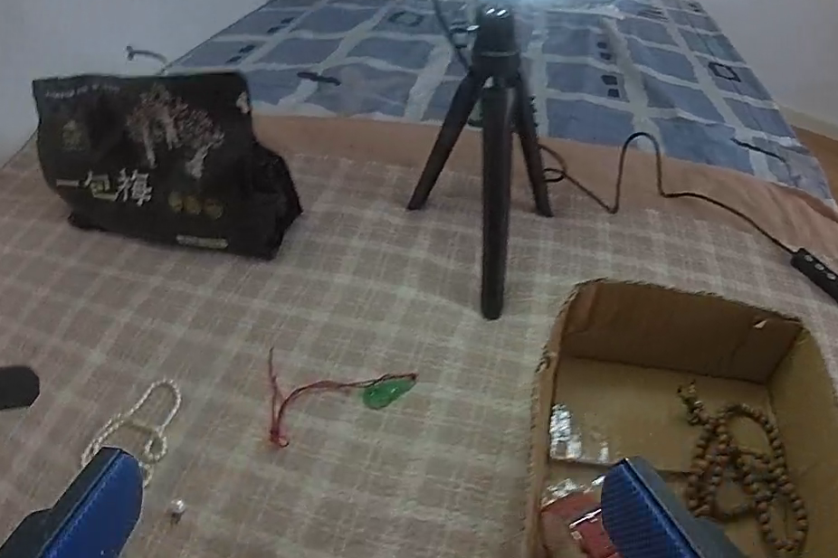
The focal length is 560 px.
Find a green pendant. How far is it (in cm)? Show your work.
Pixel: (379, 395)
Endpoints: (364, 401), (415, 382)
Size in pixels = sqrt((415 - 364)^2 + (401 - 382)^2) = 54 px
Real size ≈ 3.3 cm
Distance = focal length * real size / size in pixels = 560 * 3.3 / 54 = 34.2 cm
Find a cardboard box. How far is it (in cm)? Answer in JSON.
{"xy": [621, 354], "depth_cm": 32.5}
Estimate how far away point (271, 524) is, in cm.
27.4
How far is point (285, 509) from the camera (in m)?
0.28
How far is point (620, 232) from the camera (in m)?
0.43
